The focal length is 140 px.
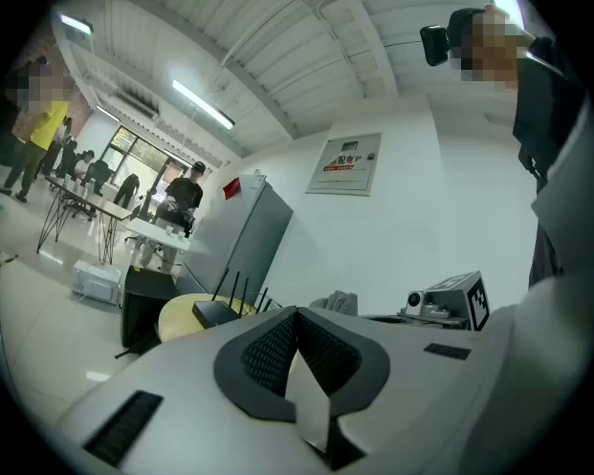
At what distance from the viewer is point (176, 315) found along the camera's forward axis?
0.445 meters

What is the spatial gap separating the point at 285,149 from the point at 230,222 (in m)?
1.900

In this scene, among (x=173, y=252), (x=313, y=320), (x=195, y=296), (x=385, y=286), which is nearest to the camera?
(x=313, y=320)

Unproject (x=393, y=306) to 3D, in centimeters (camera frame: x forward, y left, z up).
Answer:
(53.8, -42.8, -31.0)

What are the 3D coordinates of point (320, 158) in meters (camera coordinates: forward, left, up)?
(1.165, -0.211, 0.703)

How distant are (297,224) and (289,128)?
189.5 cm

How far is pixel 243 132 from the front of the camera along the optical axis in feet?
8.215

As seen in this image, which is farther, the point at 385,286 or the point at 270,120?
the point at 270,120

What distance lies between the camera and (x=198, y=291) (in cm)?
85.4

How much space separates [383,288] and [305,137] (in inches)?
92.20

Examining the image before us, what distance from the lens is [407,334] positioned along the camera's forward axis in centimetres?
5.5

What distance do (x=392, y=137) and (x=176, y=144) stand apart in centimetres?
560.4

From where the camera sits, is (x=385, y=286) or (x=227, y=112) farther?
(x=227, y=112)

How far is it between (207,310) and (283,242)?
656mm

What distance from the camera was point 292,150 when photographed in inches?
80.66

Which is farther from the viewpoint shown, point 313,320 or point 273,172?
point 273,172

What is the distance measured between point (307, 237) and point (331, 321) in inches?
34.31

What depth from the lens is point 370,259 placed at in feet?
2.209

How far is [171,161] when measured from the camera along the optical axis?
12.867 ft

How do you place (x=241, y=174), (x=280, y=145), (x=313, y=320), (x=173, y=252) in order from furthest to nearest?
(x=280, y=145) → (x=173, y=252) → (x=241, y=174) → (x=313, y=320)

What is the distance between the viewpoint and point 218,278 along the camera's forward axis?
838 mm

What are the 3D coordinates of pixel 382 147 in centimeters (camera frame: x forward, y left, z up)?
(84.4, -61.3, 64.7)

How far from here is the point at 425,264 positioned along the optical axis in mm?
516
